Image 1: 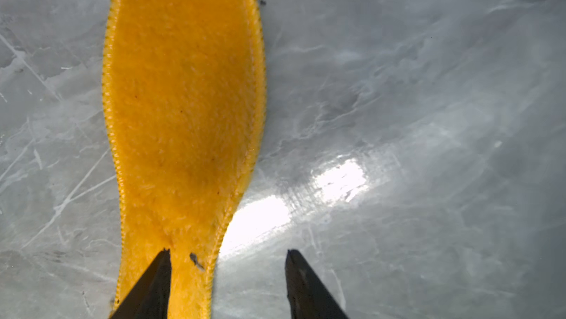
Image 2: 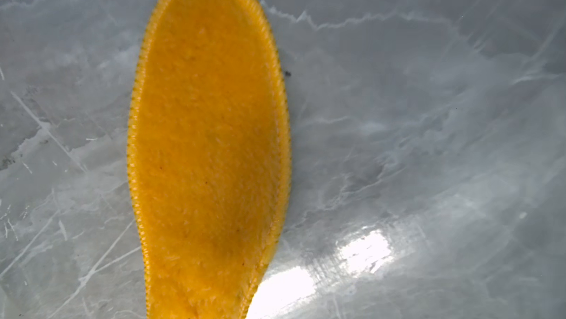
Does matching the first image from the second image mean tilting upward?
No

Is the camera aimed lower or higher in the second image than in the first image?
Higher

